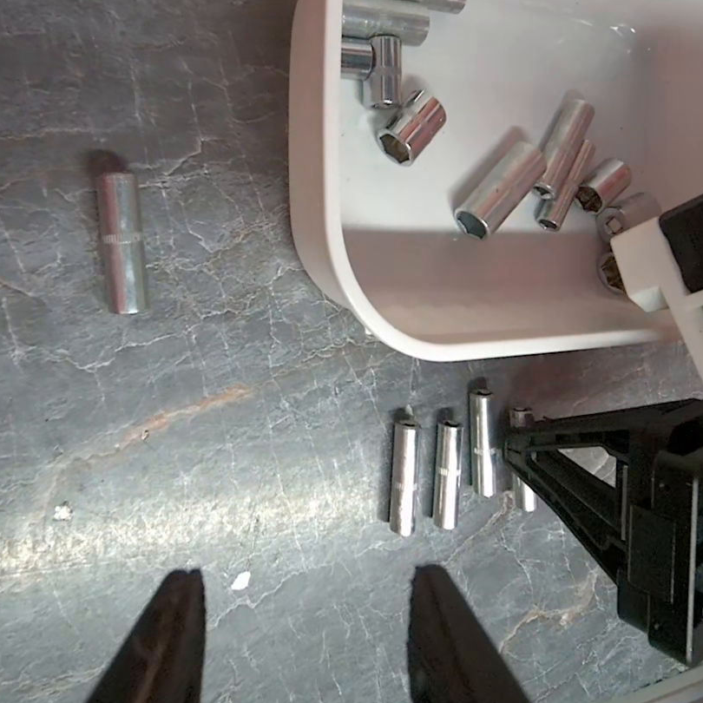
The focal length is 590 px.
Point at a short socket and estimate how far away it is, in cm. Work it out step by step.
Position in the image: (417, 122)
Endpoints: (388, 156), (437, 100)
Span in the image = sqrt((437 - 388)^2 + (156 - 100)^2) = 74 px
Actual span: about 3.0 cm
Distance = focal length * actual span / span in the image = 590 * 3.0 / 74 = 23.9 cm
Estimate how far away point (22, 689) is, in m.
0.216
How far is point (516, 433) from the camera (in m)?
0.286
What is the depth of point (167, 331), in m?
0.232
